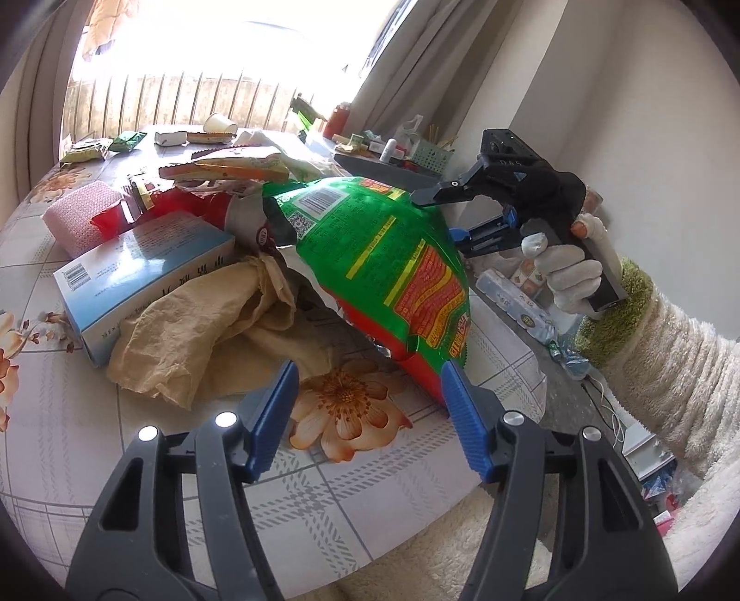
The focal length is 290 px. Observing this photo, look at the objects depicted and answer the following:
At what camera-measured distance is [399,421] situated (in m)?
0.163

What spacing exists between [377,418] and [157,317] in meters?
0.137

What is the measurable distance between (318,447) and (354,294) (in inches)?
3.47

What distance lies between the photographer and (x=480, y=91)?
109.5cm

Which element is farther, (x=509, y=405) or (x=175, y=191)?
(x=509, y=405)

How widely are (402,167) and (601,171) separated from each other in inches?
46.69

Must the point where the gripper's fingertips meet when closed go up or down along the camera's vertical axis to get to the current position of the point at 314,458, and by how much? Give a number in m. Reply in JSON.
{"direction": "down", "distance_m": 0.050}

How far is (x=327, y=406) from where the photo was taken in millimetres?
155

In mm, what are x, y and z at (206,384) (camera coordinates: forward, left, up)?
(130, 90, -49)

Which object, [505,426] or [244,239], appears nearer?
[505,426]

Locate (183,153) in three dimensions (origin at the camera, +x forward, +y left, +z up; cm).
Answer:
(35.9, 32.0, 24.0)

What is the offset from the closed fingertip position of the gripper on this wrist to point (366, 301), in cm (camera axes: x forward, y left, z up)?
(3.3, 0.3, 3.1)

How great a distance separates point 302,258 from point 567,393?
1391 mm

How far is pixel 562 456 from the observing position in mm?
61

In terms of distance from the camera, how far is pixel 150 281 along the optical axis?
12.7 cm

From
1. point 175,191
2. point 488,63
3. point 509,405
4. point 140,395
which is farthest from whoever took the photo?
point 488,63

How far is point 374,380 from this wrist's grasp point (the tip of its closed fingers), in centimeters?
5.6

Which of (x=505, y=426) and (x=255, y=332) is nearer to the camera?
(x=505, y=426)

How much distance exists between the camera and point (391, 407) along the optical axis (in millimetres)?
169

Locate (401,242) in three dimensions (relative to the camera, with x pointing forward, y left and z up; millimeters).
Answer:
(183, -19, 34)

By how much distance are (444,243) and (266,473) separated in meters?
0.194

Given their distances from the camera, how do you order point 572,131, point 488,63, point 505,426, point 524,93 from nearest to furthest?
point 505,426
point 524,93
point 488,63
point 572,131

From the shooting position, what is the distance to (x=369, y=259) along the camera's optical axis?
170 millimetres

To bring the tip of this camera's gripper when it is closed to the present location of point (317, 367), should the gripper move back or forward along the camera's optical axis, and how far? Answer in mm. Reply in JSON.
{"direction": "forward", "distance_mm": 31}

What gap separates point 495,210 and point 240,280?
4.943ft

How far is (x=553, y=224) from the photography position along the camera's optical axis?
0.701 ft

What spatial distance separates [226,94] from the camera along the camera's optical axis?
145.5 centimetres
